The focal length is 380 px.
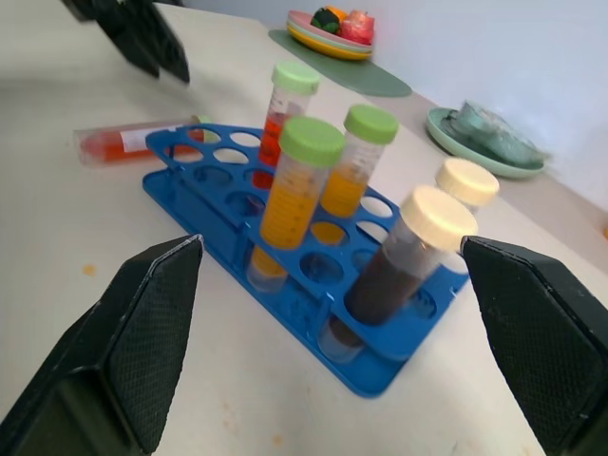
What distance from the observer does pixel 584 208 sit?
21.89 inches

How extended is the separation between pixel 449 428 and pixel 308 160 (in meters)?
0.18

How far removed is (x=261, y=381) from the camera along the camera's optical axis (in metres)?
0.21

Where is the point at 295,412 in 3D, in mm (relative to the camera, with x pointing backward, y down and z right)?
(-203, 102, -2)

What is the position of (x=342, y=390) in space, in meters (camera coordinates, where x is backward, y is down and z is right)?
(-0.221, 0.098, 0.025)

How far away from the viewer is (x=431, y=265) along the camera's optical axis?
0.593 feet

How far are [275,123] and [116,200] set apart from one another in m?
0.14

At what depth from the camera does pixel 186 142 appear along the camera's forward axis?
0.969ft

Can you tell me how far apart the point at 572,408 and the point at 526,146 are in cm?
60.8

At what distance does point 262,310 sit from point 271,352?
0.03m

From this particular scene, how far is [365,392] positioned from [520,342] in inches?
6.40

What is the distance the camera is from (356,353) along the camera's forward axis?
22.8 centimetres

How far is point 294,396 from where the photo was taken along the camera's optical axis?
21.0 cm

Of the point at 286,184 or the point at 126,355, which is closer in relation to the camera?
the point at 126,355

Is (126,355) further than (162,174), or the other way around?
(162,174)

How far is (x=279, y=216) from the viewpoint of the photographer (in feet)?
0.73

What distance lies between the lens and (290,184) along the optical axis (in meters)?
0.21

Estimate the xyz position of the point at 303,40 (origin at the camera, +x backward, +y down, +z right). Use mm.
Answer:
(-749, -371, 8)

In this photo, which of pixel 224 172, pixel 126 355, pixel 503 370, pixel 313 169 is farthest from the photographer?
pixel 224 172

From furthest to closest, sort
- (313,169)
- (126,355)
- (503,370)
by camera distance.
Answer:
1. (313,169)
2. (503,370)
3. (126,355)

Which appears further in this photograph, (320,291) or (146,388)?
(320,291)

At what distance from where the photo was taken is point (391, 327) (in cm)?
21.3

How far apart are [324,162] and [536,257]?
129 mm
